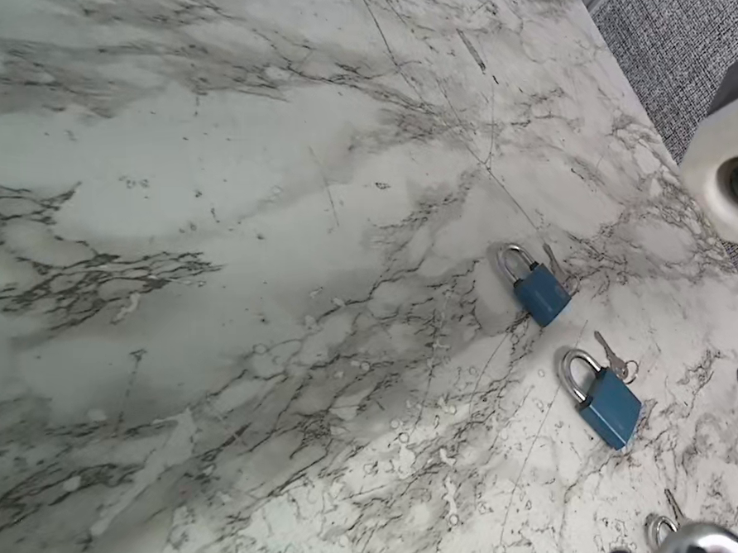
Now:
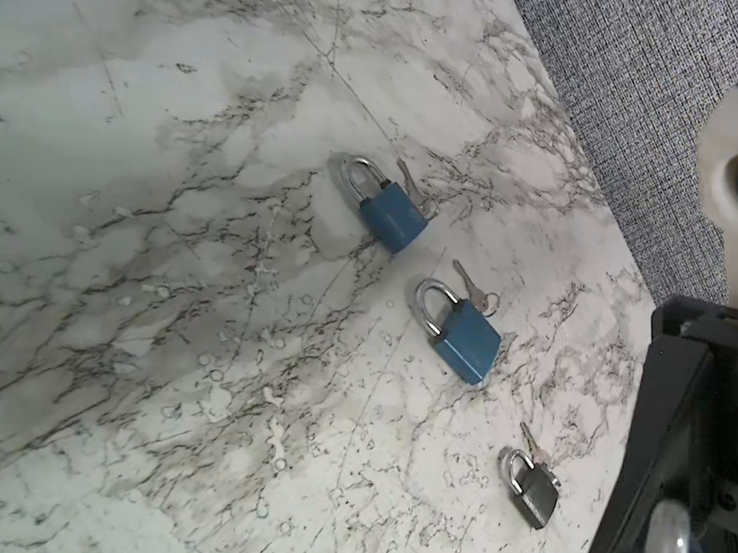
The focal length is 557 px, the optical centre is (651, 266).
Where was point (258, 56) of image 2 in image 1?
[433, 170]
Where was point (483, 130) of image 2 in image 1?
[616, 212]
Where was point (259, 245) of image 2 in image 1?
[435, 324]
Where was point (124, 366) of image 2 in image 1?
[337, 429]
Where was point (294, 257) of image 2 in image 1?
[463, 334]
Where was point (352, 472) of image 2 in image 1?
[513, 531]
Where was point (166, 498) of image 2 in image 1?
[366, 544]
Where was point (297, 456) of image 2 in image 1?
[467, 513]
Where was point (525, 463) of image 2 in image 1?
[673, 532]
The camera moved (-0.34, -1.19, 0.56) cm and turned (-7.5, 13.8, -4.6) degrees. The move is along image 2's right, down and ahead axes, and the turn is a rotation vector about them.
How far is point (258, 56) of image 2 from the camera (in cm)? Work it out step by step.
Match in image 1: (433, 170)
Lens distortion: small, but non-square pixels can throw off triangulation
Estimated depth: about 33.1 cm
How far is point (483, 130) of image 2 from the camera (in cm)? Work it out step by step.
Match in image 1: (616, 212)
Lens distortion: small, but non-square pixels can throw off triangulation
Estimated depth: about 52.0 cm
